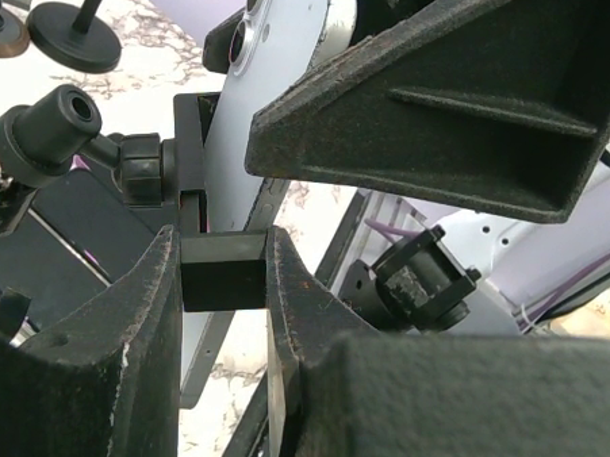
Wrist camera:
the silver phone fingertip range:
6.2 cm
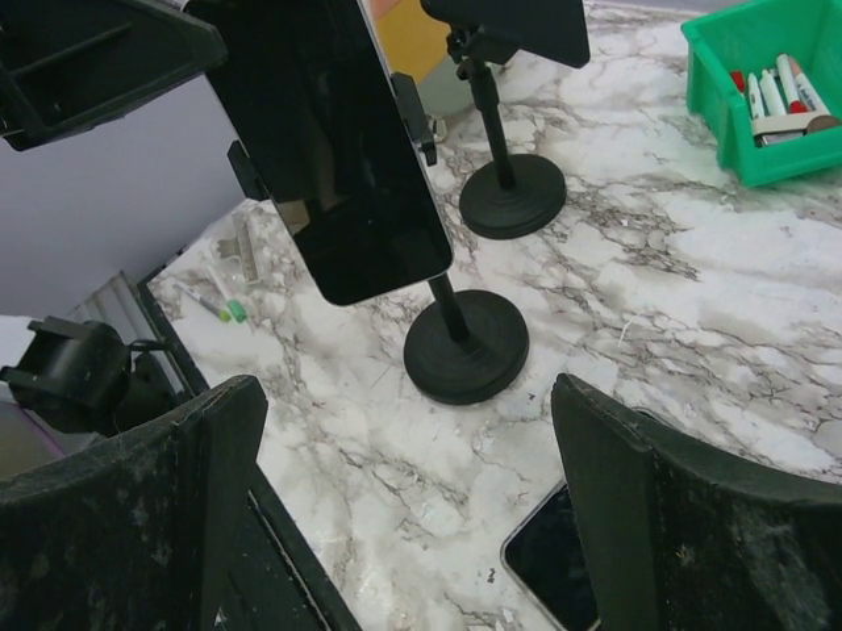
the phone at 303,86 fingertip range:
13.9 cm
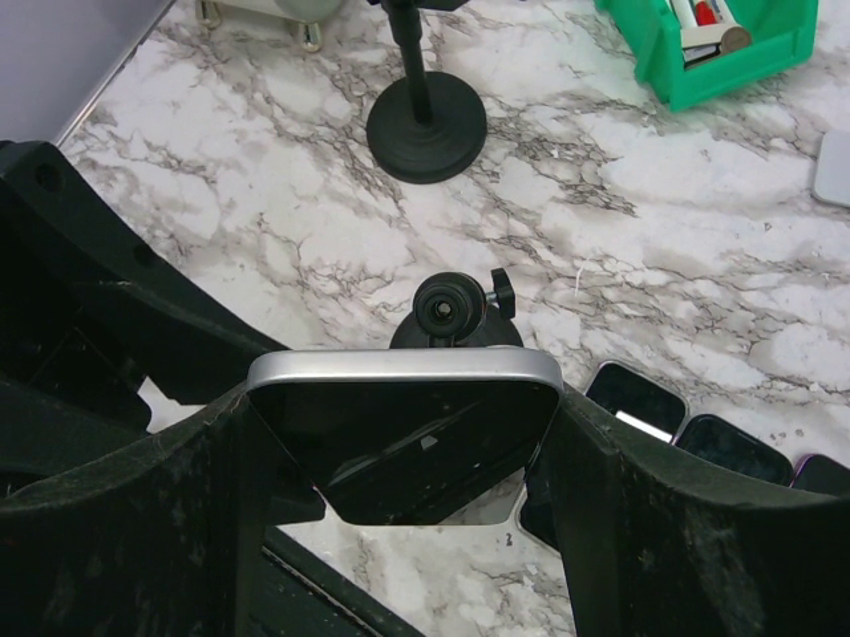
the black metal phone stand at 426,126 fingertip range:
37.3 cm
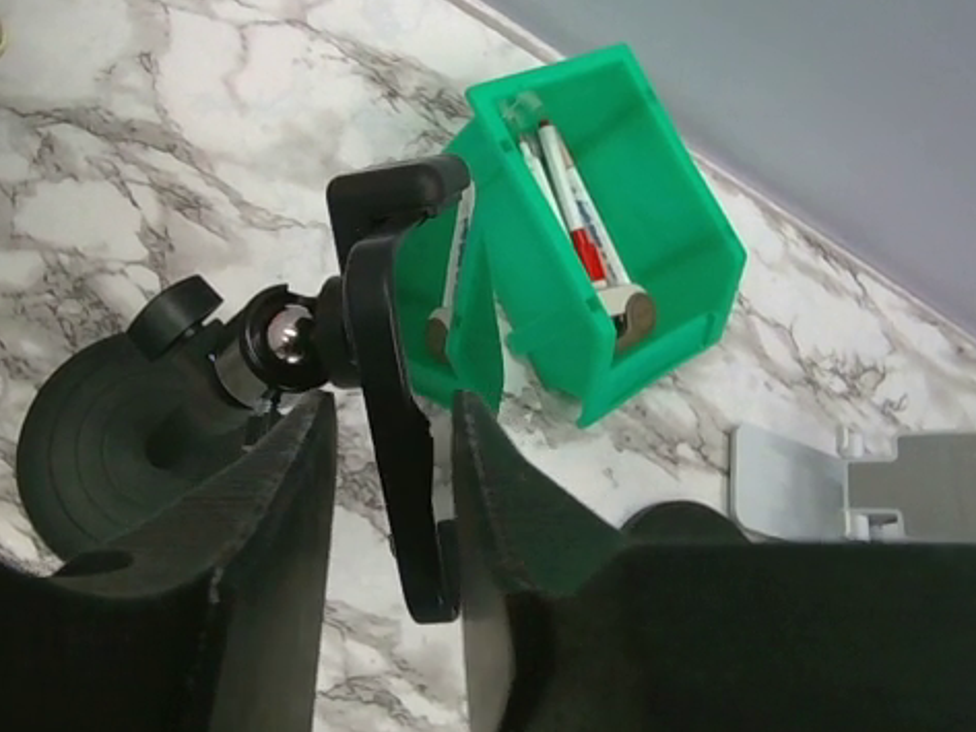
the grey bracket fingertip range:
42.6 cm
